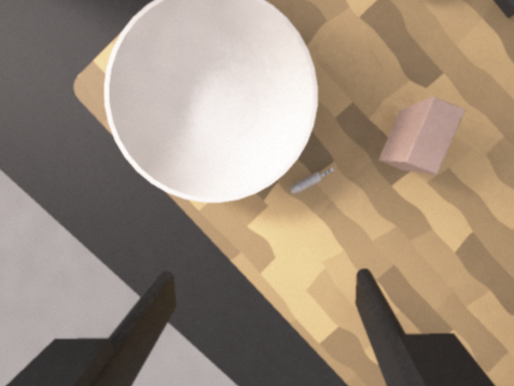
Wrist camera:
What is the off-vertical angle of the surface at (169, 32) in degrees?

30

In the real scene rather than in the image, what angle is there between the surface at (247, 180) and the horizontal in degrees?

64

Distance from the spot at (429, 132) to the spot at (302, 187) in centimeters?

10.8

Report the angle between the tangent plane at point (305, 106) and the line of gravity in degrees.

21

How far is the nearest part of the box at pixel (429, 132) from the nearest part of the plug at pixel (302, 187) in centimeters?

4.1

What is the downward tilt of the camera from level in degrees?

80

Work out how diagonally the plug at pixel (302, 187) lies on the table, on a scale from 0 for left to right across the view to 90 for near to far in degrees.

28

